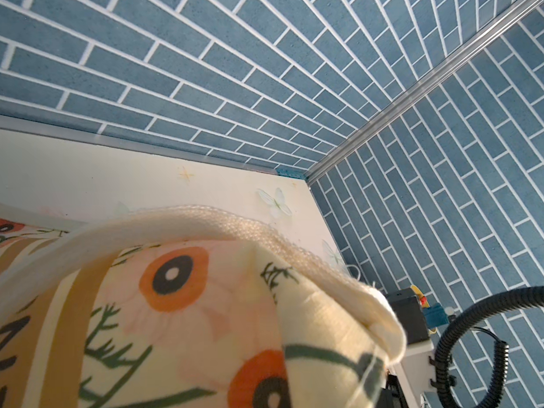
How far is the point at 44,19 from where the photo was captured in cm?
34.6

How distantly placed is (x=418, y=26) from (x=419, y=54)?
9.7 cm

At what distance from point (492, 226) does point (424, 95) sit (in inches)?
14.81

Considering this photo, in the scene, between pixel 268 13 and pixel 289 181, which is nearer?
pixel 268 13

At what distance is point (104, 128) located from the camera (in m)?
0.498

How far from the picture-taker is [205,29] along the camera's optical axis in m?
0.418

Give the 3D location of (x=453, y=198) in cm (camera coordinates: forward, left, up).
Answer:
(74.0, -49.3, 1.3)

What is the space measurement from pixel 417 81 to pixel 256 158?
0.480m

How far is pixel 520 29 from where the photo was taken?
64.9 cm

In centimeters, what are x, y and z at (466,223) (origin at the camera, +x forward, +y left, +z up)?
(72.1, -51.8, -5.0)

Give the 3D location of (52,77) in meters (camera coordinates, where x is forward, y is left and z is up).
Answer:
(0.401, 0.268, 0.148)

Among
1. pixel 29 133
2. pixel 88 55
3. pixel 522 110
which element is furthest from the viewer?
pixel 522 110

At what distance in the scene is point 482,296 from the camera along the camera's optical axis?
27.59 inches

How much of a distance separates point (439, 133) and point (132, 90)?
72.9 centimetres

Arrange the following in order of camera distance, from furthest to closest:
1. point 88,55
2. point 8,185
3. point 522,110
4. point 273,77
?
point 522,110 → point 273,77 → point 88,55 → point 8,185

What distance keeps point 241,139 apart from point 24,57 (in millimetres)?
369

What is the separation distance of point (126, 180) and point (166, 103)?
132 mm

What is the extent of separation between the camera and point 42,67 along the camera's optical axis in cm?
38.7

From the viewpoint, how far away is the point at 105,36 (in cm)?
38.1

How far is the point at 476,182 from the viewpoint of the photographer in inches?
27.87

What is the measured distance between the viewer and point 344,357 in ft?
0.236

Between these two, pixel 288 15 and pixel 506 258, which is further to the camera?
pixel 506 258

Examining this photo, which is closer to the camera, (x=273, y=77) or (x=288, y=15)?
(x=288, y=15)
